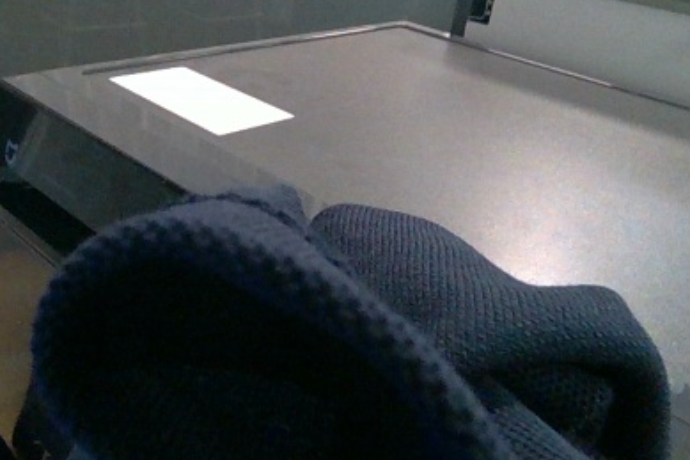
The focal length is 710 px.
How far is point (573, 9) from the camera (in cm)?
76.4
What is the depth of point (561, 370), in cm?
7.4
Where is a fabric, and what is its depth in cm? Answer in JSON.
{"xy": [352, 313], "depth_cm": 6.3}
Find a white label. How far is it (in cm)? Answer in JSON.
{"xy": [183, 91], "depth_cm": 52.8}
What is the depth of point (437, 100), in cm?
61.2
